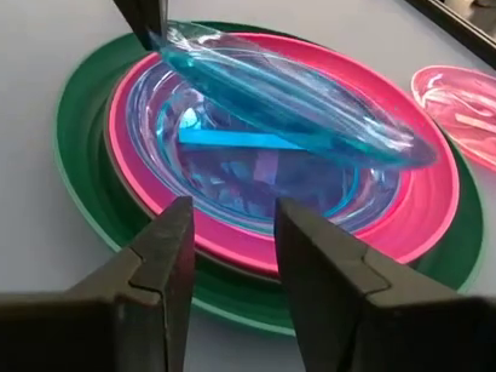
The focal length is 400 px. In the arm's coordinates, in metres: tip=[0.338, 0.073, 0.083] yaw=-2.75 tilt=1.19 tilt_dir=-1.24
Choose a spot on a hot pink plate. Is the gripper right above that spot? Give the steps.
Hot pink plate: at (403, 233)
Where the gripper would land: (211, 313)
Offset right in the picture ≈ 0.091 m
Offset up in the picture ≈ 0.043 m
Picture right, in the arm's axes = (cos(yaw), sin(yaw)) = (cos(-2.75), sin(-2.75)) = (-0.924, -0.382)
Picture up, in the arm's axes = (-sin(yaw), cos(yaw)) = (0.382, -0.924)
Move = offset right × picture right + offset up × picture up = 0.091 × (-0.924, -0.382) + 0.043 × (0.382, -0.924) = (-0.068, -0.074) m
Goal = tip + move = (0.338, 0.073) + (-0.068, -0.074) = (0.270, -0.001) m
Distance to move = √((-0.068)² + (-0.074)²) = 0.100 m
Lined up (within 0.02 m)? 0.100 ≥ 0.02, so no
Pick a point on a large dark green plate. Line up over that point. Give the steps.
Large dark green plate: at (237, 297)
Where the gripper would land: (211, 313)
Offset right in the picture ≈ 0.011 m
Offset up in the picture ≈ 0.009 m
Picture right, in the arm's axes = (cos(yaw), sin(yaw)) = (cos(-2.75), sin(-2.75)) = (-0.924, -0.382)
Picture up, in the arm's axes = (-sin(yaw), cos(yaw)) = (0.382, -0.924)
Move = offset right × picture right + offset up × picture up = 0.011 × (-0.924, -0.382) + 0.009 × (0.382, -0.924) = (-0.007, -0.013) m
Goal = tip + move = (0.338, 0.073) + (-0.007, -0.013) = (0.331, 0.060) m
Distance to move = √((-0.007)² + (-0.013)²) = 0.015 m
Lined up before the move (within 0.02 m)? 0.015 < 0.02, so yes
